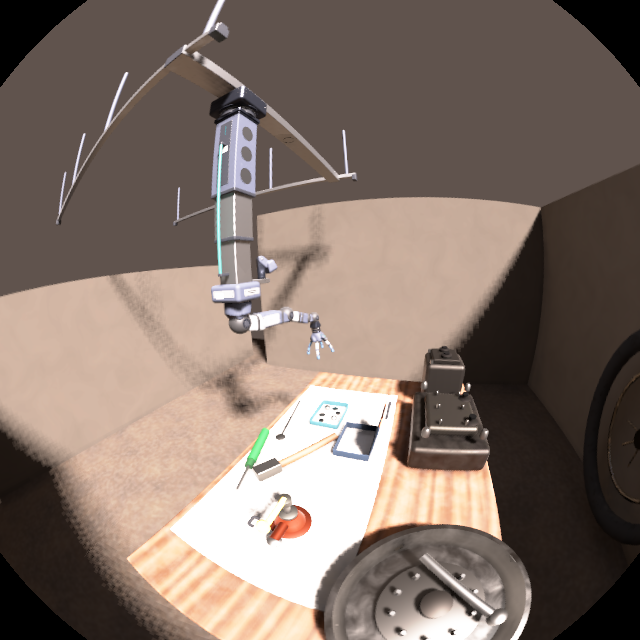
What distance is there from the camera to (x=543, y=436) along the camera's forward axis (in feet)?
4.395

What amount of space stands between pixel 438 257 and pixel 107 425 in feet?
13.485

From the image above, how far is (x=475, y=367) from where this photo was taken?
2.539 metres

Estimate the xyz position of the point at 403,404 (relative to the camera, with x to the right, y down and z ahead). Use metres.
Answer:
(0.405, 0.410, 1.059)

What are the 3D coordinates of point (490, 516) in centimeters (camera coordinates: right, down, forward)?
(48.1, 55.4, 38.1)

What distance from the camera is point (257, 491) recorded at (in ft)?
1.928

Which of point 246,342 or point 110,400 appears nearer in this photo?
point 110,400

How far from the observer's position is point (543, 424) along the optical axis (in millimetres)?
1485

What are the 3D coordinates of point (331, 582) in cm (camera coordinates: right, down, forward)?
(2.6, 58.5, 29.6)

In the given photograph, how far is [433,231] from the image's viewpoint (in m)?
2.421

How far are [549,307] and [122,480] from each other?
4570 mm

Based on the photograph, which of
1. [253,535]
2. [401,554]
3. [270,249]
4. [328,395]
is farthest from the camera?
[270,249]

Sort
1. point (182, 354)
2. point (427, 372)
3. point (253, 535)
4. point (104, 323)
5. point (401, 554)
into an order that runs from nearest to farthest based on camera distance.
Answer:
point (401, 554) < point (253, 535) < point (427, 372) < point (104, 323) < point (182, 354)

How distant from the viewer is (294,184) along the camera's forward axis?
2373 millimetres

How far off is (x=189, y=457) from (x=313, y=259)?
2.651 meters

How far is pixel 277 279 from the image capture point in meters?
3.296

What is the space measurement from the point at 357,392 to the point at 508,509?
139.5cm

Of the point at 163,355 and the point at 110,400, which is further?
the point at 163,355

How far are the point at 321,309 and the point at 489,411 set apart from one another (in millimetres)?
2417

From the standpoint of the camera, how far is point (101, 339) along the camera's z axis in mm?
1641

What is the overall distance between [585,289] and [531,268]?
92.6cm

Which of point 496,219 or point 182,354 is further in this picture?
point 182,354

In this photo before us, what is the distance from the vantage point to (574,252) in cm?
129.0
